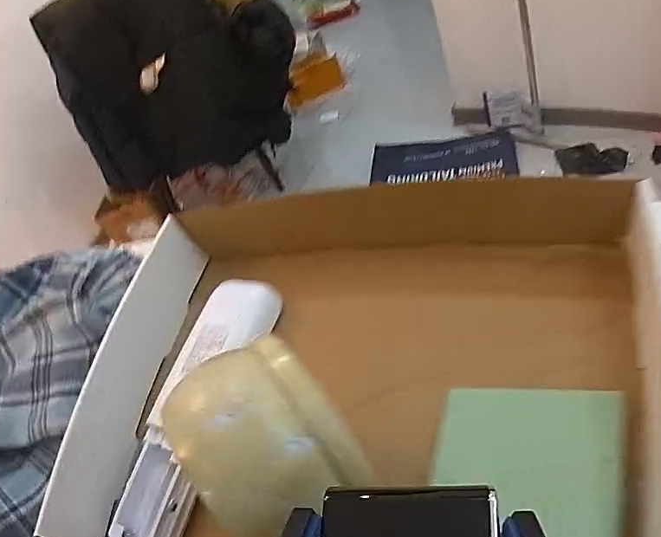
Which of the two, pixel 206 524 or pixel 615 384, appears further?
pixel 206 524

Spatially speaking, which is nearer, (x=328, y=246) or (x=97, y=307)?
(x=328, y=246)

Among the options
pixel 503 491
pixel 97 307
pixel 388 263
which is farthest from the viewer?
pixel 97 307

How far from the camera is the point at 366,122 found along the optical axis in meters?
1.882

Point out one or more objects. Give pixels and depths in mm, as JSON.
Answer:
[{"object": "cardboard box", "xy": [655, 405], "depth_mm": 151}, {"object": "cream jar", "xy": [270, 440], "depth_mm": 143}]

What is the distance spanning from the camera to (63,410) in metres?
0.270

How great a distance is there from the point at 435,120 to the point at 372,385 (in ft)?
5.441

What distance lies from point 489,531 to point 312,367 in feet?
0.464

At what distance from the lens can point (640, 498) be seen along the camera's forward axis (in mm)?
142

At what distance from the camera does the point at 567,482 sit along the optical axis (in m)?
0.156

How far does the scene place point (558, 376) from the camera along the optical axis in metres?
0.190

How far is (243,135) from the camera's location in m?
1.430

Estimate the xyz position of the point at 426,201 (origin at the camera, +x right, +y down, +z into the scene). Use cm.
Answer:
(4.2, -3.1, 23.7)

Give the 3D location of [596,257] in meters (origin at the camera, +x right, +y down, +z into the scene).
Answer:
(0.117, -0.009, 0.218)

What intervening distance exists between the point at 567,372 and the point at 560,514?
6.0 cm

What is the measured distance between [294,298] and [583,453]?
0.157 metres

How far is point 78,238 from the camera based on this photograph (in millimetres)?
1838

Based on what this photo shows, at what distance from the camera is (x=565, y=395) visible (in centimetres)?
18.0
